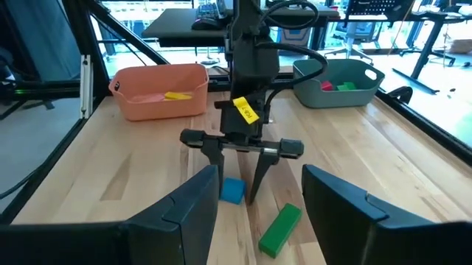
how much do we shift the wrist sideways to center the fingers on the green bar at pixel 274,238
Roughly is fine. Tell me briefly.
3cm to the right, more or less.
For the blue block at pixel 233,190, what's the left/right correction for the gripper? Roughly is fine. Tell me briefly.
Close to 2cm to the left.
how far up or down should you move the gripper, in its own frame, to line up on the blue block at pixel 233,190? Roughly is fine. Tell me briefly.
It's 15cm down.
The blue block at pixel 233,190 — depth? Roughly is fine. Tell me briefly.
That's 35cm.
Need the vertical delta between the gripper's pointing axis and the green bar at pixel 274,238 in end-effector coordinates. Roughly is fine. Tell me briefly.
Should be 17cm down.
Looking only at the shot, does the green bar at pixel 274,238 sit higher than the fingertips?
No.
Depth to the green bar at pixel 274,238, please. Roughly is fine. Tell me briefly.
The green bar at pixel 274,238 sits about 29cm away.
